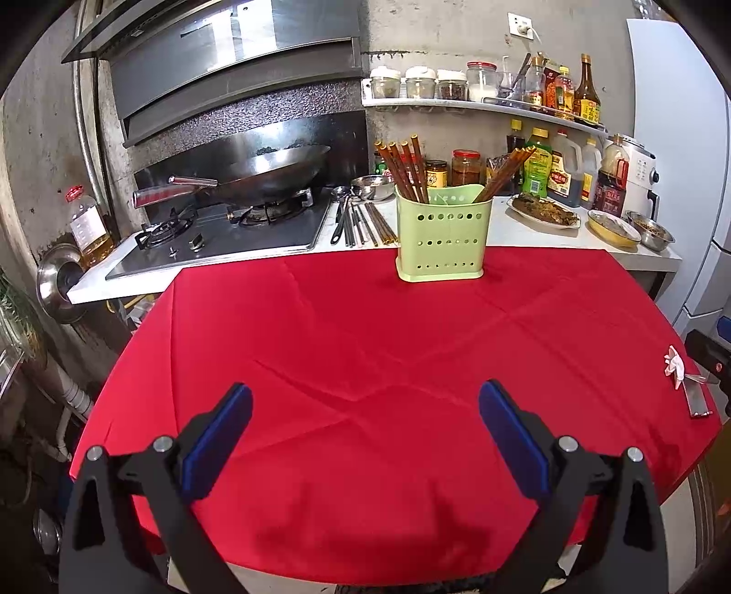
### If I'm looking through this camera, how far away is pixel (x=184, y=138)? Tell me briefly.
Looking through the camera, pixel (x=184, y=138) is about 70.5 cm away.

### Is pixel (x=560, y=424) more distant from the camera than 10 cm? Reply YES or NO.
YES

### Pixel (x=470, y=349) vs pixel (x=185, y=293): is the first one nearer the camera? Reply YES or NO.
YES

### Tell me the distance between pixel (x=560, y=424) and pixel (x=470, y=349). Tell me briefly.
Taking depth into account, pixel (x=560, y=424) and pixel (x=470, y=349) are 14.4 cm apart.

